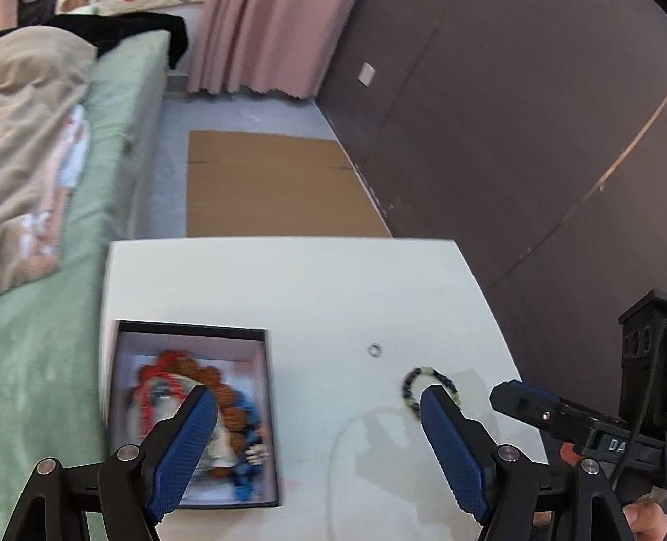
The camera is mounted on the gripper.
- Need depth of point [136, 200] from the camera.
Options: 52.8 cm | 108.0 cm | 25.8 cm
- 52.8 cm
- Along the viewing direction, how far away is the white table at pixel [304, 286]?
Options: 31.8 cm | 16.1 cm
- 31.8 cm
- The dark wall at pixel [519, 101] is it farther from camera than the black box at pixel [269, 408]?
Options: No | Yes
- Yes
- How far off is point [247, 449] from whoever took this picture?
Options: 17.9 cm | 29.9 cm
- 17.9 cm
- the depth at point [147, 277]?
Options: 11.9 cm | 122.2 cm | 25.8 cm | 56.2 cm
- 25.8 cm
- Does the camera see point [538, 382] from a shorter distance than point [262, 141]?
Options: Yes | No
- Yes
